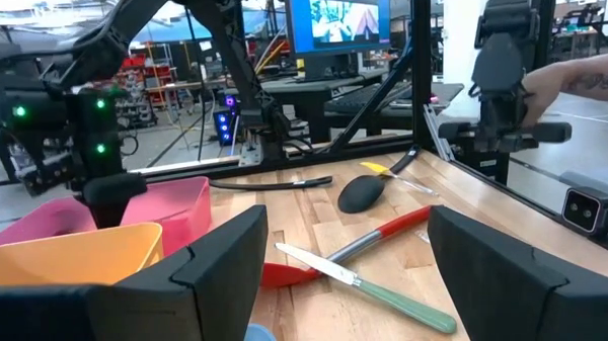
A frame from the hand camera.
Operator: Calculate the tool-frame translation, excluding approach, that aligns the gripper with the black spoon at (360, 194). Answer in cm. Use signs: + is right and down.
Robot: [5.6, 18.1]
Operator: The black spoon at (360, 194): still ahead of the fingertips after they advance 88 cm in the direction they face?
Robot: No
